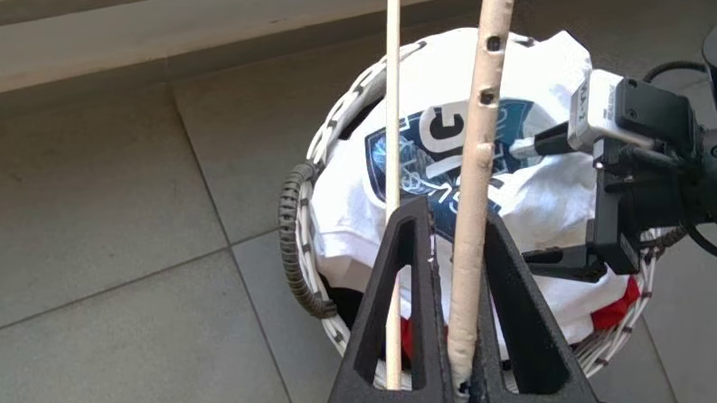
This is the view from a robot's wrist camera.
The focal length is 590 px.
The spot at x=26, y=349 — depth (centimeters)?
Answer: around 72.5 centimeters
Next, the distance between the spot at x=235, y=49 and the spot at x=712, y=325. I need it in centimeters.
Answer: around 95.7 centimeters
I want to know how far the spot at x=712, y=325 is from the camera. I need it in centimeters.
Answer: around 104.5 centimeters
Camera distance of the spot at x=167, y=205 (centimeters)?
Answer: around 80.9 centimeters
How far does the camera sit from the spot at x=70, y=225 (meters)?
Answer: around 0.768 meters
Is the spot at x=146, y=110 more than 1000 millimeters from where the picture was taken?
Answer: no
